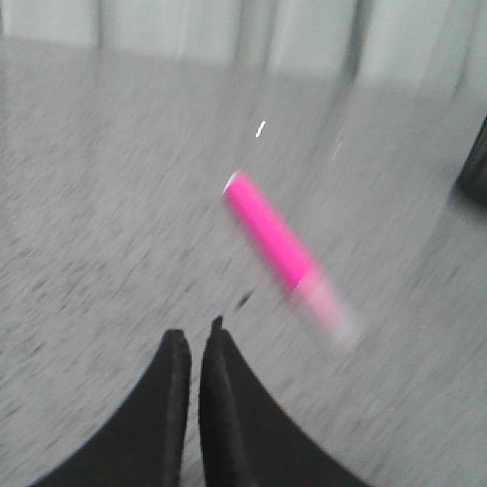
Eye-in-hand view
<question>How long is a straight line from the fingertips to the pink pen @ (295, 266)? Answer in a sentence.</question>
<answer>From the end effector fingertips to the pink pen @ (295, 266) it is 0.133 metres.</answer>
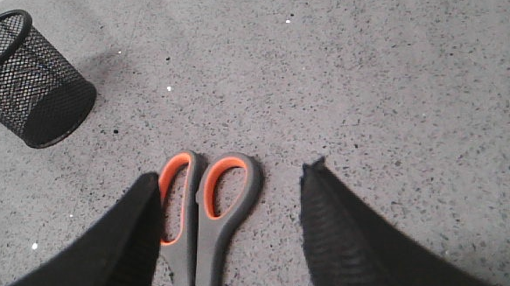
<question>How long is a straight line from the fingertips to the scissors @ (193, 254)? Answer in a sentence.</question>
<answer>From the end effector fingertips to the scissors @ (193, 254) it is 0.155 metres.</answer>
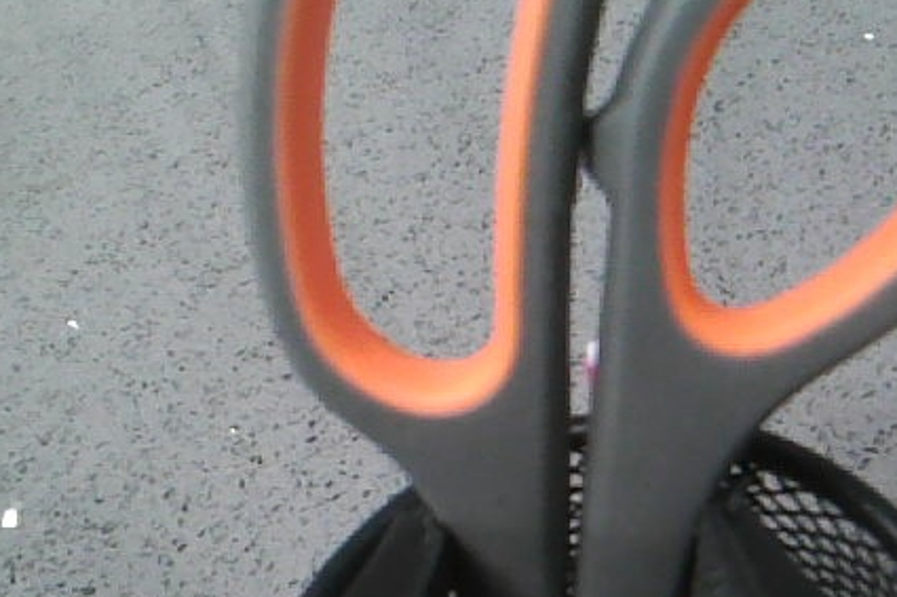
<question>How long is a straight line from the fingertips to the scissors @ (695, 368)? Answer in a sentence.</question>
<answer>From the end effector fingertips to the scissors @ (695, 368) it is 0.030 metres.</answer>
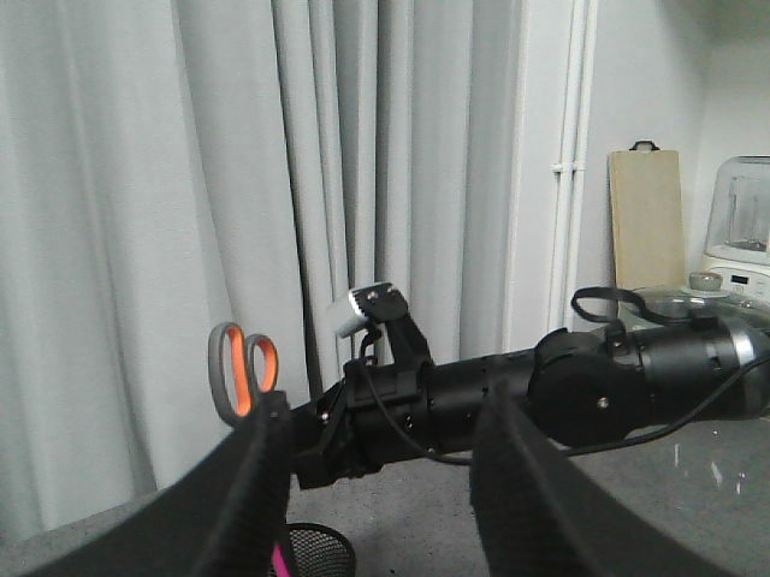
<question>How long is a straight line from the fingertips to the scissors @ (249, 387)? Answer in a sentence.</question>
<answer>From the end effector fingertips to the scissors @ (249, 387) it is 0.270 metres.</answer>
